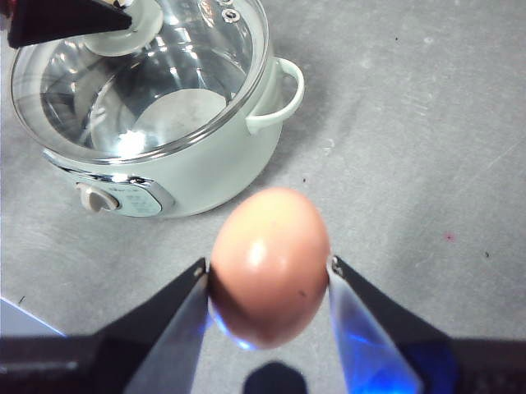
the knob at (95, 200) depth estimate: 33.5 cm.
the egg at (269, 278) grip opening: 3.8 cm.
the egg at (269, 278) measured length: 5.3 cm.
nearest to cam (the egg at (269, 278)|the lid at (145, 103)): The egg.
